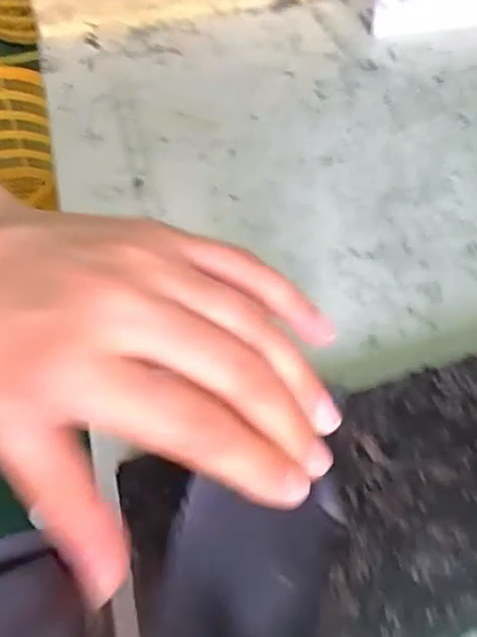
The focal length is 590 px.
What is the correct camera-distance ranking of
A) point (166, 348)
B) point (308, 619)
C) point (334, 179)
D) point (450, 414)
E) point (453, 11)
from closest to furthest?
1. point (166, 348)
2. point (308, 619)
3. point (450, 414)
4. point (334, 179)
5. point (453, 11)

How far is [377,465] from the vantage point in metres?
0.287

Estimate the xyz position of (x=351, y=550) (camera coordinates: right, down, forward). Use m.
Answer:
(0.051, 0.102, 0.264)

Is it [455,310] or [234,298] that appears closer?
[234,298]

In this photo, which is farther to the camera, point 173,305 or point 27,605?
point 27,605

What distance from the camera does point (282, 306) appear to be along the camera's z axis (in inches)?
8.10

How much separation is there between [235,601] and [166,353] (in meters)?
0.109

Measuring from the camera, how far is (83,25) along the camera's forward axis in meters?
0.595

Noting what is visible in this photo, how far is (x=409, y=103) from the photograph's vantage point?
1.669ft

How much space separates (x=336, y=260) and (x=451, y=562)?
0.670ft

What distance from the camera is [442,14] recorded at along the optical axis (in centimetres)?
56.4

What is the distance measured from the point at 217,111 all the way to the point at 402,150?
169 mm

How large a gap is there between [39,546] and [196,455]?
0.167m

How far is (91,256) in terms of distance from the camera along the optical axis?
187mm

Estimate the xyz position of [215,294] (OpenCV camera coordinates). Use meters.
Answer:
(-0.007, -0.008, 0.194)

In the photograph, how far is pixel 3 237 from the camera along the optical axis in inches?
7.90

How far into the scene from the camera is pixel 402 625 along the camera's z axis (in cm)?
24.6

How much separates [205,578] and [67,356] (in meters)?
0.108

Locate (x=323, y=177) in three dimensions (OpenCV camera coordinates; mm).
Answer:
(67, -113, 455)

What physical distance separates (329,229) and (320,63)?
0.224 meters

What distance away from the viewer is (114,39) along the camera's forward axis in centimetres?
59.1

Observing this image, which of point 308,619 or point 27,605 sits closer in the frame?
point 308,619

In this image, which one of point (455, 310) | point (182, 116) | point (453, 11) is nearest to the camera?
point (455, 310)
